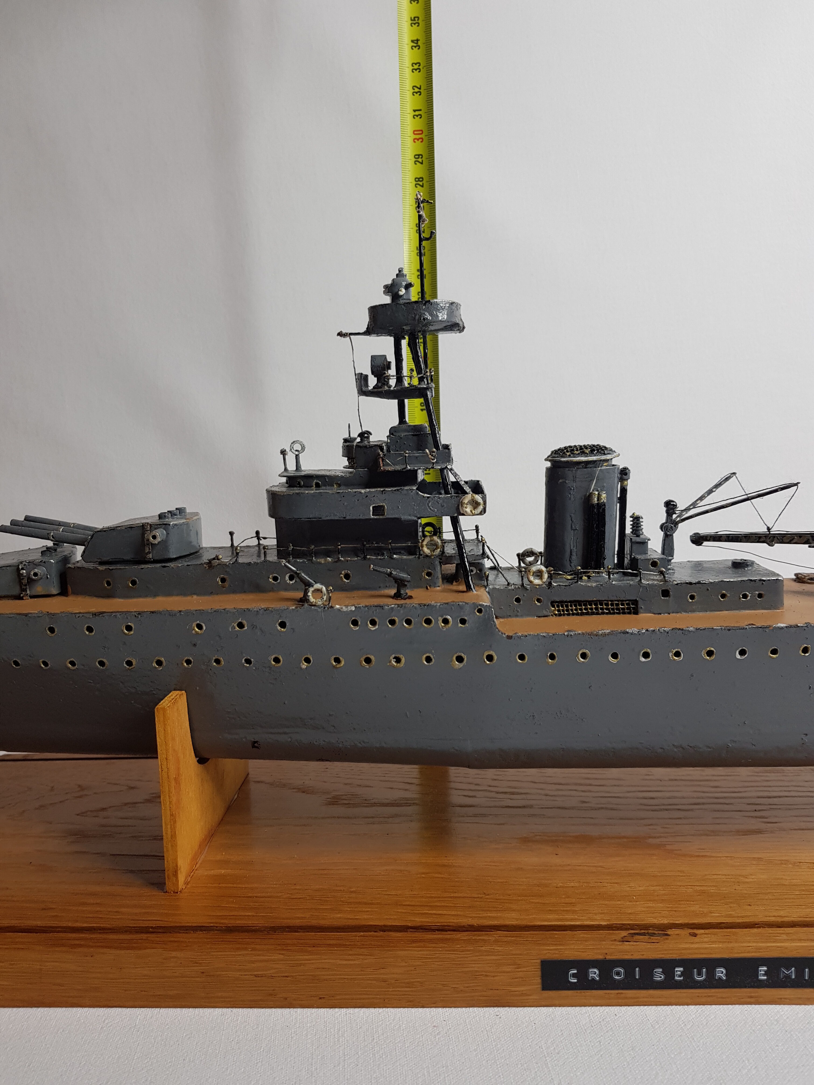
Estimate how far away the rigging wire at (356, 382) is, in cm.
28.2
